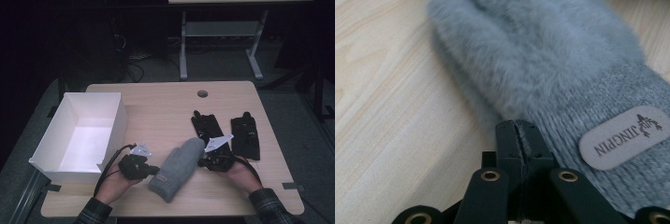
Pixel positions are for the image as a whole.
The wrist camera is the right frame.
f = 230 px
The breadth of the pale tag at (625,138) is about twenty-one millimetres.
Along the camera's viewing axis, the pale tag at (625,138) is one hundred six millimetres out.
